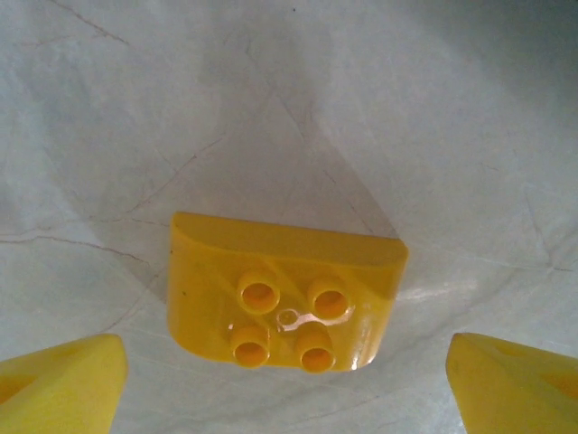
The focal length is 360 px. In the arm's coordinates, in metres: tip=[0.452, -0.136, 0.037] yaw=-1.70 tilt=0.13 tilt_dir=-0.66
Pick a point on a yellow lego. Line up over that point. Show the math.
Yellow lego: pixel (285, 303)
Where the gripper would land: (286, 352)
Gap right in the picture ≈ -0.001 m
Gap up in the picture ≈ 0.018 m
Picture right, in the arm's axes = (cos(yaw), sin(yaw)) = (cos(-1.70), sin(-1.70)) = (-0.129, -0.992)
Picture up, in the arm's axes = (-sin(yaw), cos(yaw)) = (0.992, -0.129)
Move = gap right * picture right + gap up * picture up = -0.001 * (-0.129, -0.992) + 0.018 * (0.992, -0.129) = (0.018, -0.001) m
Goal = tip + move = (0.452, -0.136) + (0.018, -0.001) = (0.470, -0.137) m
Length of the move = sqrt(0.018^2 + (-0.001)^2) = 0.018 m
Lined up already (within 0.02 m)? 0.018 < 0.02, so yes
